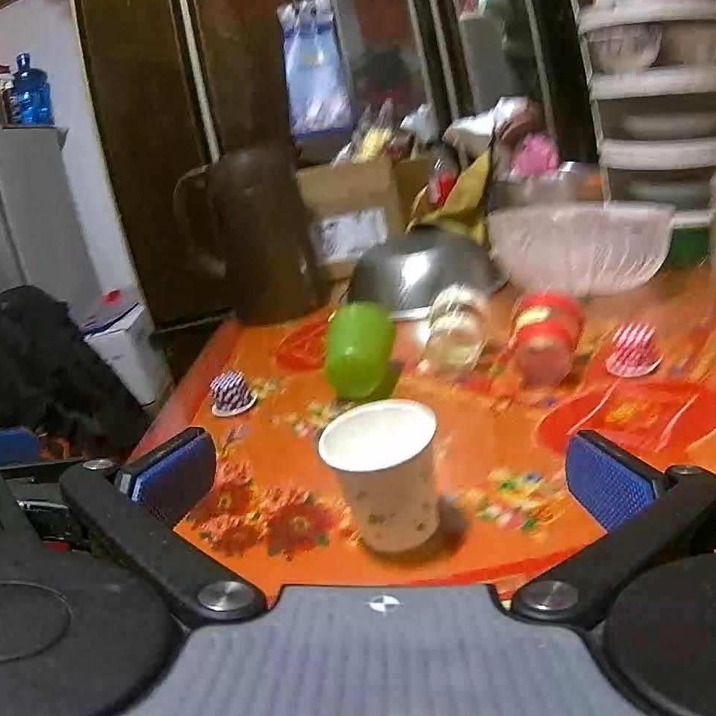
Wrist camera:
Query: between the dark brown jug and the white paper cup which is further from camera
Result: The dark brown jug.
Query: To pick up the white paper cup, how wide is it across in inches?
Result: 2.2 inches.
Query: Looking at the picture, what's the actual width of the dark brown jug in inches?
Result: 7.7 inches.
